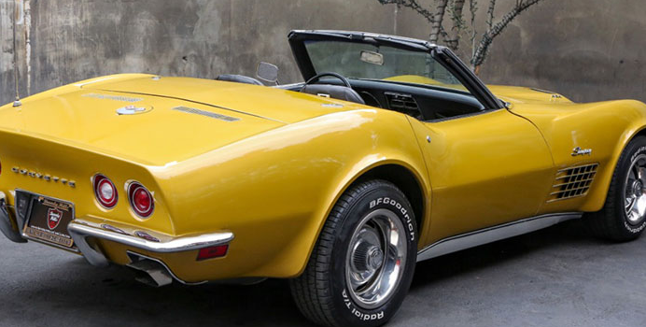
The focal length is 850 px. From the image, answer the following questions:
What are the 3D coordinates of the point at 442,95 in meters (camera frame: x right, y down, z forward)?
(0.62, -0.35, 4.41)

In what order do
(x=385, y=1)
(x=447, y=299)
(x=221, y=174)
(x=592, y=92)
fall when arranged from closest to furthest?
(x=221, y=174), (x=447, y=299), (x=385, y=1), (x=592, y=92)

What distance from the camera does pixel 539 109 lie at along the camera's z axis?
4.46 m

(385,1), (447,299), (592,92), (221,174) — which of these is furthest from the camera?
(592,92)

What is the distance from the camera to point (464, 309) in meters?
3.76

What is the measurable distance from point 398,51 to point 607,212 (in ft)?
5.15

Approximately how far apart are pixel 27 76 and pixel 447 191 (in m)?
6.23

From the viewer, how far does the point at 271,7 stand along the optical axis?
1074 cm

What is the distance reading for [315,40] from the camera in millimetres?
4568

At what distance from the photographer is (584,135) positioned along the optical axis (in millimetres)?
4485

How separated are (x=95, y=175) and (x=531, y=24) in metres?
8.87

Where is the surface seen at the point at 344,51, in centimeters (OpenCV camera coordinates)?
(11, -57, 437)

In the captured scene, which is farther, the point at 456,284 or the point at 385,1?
the point at 385,1

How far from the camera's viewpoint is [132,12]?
946 cm

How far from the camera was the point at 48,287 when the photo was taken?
390 cm

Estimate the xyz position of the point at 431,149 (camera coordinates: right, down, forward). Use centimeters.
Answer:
(47, -6, 368)

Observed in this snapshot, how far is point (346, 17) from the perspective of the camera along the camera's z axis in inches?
452

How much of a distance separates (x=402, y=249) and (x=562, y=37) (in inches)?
309

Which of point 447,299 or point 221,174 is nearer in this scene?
point 221,174

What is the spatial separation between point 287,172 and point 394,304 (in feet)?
2.71

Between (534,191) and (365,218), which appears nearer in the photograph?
(365,218)

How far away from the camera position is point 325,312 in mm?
3244

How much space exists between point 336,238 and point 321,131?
41 centimetres
